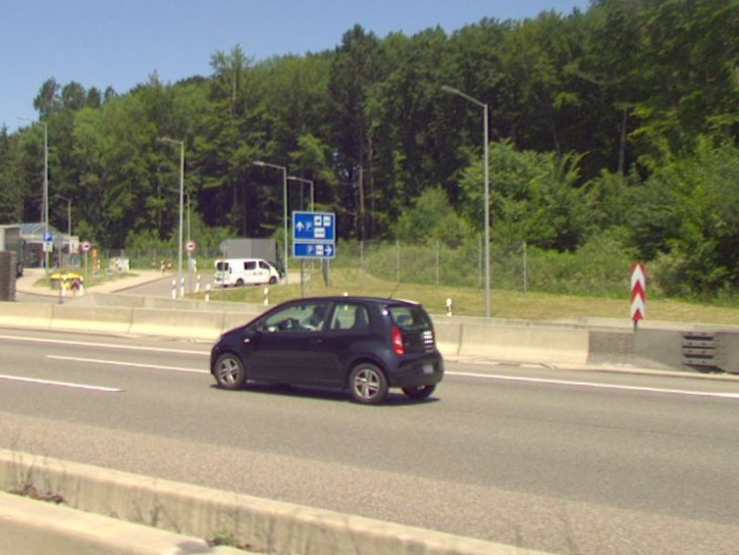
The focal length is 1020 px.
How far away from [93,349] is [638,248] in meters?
35.8

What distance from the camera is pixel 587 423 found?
13964mm

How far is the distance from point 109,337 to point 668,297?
26210 millimetres

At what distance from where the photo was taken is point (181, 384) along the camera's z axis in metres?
16.8

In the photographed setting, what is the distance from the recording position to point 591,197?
193 feet

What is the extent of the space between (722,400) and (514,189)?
43344 millimetres

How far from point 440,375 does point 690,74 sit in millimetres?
67602

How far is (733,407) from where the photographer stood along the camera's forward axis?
16500 millimetres

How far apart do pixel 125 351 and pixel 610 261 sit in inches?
1190

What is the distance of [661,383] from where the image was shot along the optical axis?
2072 centimetres

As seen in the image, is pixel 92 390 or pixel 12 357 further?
pixel 12 357

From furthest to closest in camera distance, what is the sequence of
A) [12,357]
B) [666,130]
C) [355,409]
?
1. [666,130]
2. [12,357]
3. [355,409]

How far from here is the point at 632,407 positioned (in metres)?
16.1

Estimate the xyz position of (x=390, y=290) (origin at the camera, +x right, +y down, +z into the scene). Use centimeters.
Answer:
(92, 65, 5755)

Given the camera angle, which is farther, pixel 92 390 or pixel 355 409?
pixel 92 390

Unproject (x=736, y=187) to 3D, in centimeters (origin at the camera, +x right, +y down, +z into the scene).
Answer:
(1569, -396, 4890)

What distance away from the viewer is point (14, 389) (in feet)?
49.4

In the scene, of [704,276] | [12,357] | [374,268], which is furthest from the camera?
[374,268]

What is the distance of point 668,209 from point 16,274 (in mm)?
30952

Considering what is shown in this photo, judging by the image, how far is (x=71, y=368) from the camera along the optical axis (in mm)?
19209

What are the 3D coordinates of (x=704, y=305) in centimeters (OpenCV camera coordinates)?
(1330, 104, 4548)

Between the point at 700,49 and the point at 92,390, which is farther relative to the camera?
the point at 700,49

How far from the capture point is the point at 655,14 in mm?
73744
